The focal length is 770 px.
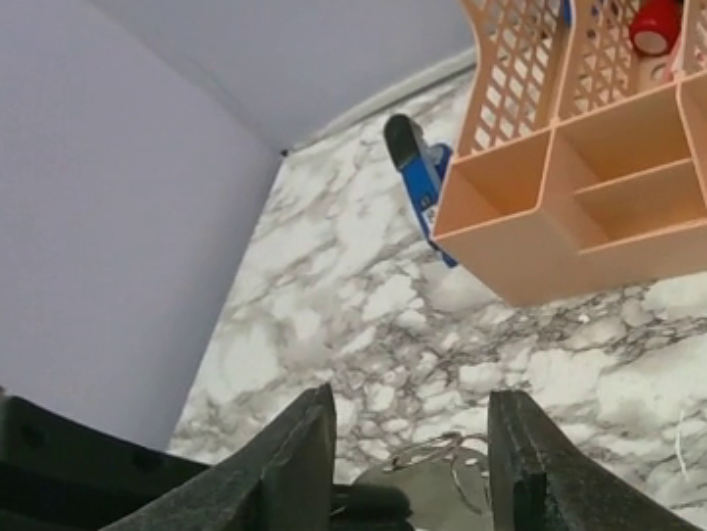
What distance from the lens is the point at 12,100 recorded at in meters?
0.80

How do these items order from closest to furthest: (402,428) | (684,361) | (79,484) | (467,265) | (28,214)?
1. (79,484)
2. (684,361)
3. (467,265)
4. (402,428)
5. (28,214)

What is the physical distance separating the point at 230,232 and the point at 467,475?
732mm

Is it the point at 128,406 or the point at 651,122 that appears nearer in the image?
the point at 651,122

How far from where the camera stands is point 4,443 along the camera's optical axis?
0.637 feet

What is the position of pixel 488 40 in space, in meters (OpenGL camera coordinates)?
(0.099, 0.164, -0.564)

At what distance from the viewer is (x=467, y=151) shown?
1.712 ft

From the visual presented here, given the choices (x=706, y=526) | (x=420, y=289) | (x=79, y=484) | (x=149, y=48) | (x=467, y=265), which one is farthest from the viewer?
(x=149, y=48)

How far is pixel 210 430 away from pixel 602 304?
16.14 inches

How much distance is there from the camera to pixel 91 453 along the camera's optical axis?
211 mm

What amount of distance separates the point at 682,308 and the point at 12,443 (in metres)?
0.36

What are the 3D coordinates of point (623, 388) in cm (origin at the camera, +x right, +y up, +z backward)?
(15.5, -7.1, -42.6)

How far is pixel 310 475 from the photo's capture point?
11.9 cm

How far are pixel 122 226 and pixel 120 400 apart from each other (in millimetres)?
182

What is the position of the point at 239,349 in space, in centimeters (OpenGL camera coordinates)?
(-11.0, -8.3, -77.3)

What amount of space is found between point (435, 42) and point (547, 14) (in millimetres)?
163

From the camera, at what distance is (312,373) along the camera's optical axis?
2.163 ft

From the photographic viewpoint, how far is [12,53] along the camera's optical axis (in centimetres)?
80.7

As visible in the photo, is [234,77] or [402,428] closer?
[402,428]

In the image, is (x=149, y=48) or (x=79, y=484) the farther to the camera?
(x=149, y=48)

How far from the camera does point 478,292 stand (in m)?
0.56

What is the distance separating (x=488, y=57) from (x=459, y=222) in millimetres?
138

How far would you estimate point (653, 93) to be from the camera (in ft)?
1.34
